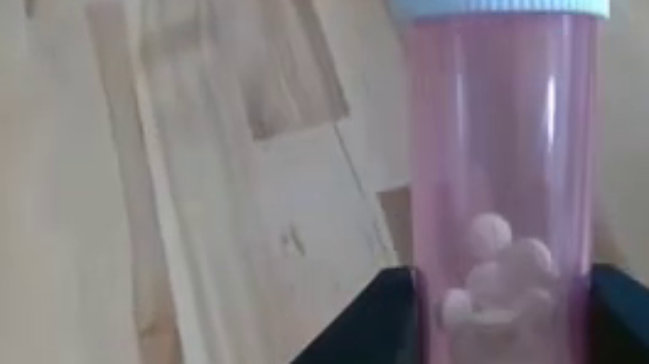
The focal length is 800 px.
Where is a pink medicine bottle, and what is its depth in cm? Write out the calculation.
Location: (502, 212)
Opposite edges: (414, 220), (591, 220)
Size in pixels = 591 − 414 = 177 px
Real size ≈ 2.2 cm
Distance = focal length × real size ÷ size in pixels = 800 × 2.2 ÷ 177 = 9.9 cm
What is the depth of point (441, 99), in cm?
9.8
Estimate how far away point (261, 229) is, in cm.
32.2
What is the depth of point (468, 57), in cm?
9.6
